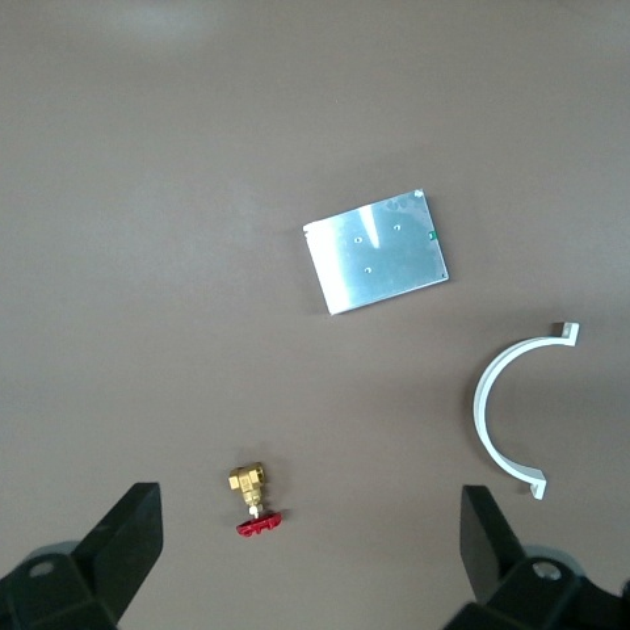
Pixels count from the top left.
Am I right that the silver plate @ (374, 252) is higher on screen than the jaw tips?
Yes.
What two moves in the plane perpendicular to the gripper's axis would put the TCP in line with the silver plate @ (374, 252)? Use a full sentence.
The lateral and vertical move bringing the gripper in line with the silver plate is 43 millimetres right and 100 millimetres up.
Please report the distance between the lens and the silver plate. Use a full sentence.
The camera is separated from the silver plate by 531 millimetres.
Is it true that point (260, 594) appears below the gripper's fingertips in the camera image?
Yes.
